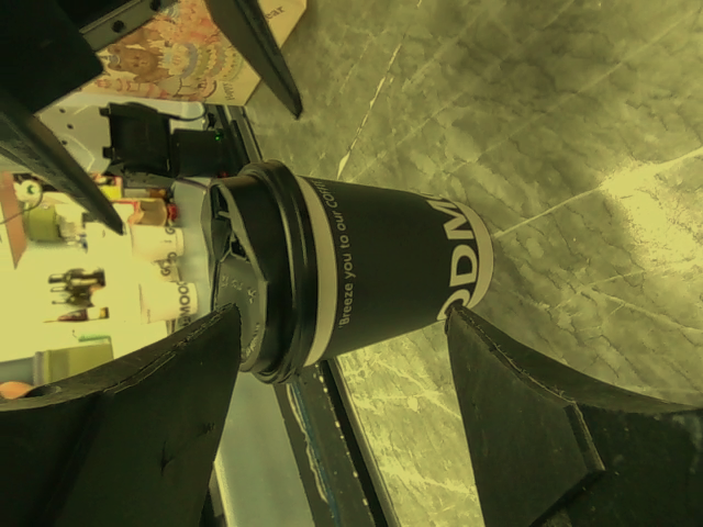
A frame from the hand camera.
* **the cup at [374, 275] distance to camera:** 6.4 inches.
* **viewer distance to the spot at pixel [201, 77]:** 17.4 inches.
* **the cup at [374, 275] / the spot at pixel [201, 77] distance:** 14.9 inches.
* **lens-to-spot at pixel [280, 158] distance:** 17.0 inches.
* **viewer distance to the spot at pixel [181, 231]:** 36.5 inches.
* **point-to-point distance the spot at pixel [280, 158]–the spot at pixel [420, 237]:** 11.4 inches.
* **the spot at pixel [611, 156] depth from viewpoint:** 6.2 inches.
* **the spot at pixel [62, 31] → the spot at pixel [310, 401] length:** 13.0 inches.
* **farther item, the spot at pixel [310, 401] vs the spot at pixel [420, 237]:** The spot at pixel [310, 401].
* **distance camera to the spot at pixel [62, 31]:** 6.9 inches.
